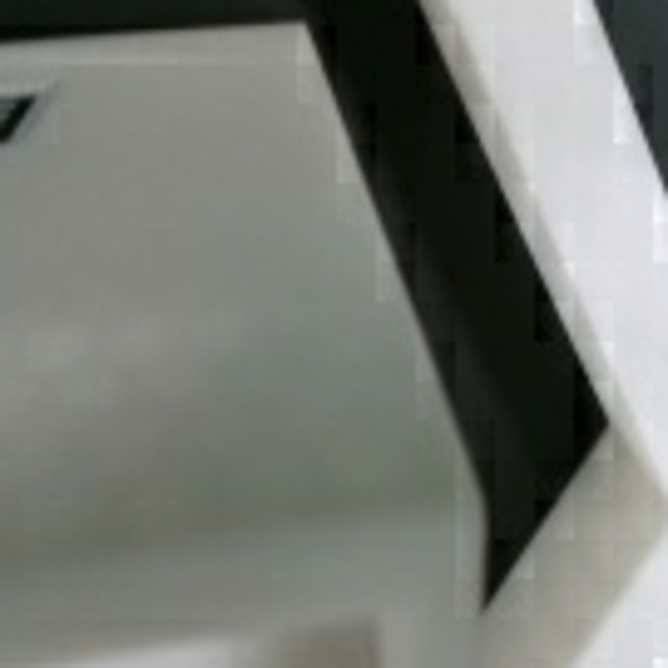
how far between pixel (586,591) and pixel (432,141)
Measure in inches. 2.7
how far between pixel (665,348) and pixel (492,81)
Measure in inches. 2.0
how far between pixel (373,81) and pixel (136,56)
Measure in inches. 2.0
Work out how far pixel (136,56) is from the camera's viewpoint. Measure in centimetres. 15.6
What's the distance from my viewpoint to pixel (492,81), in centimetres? 14.4
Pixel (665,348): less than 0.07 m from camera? no
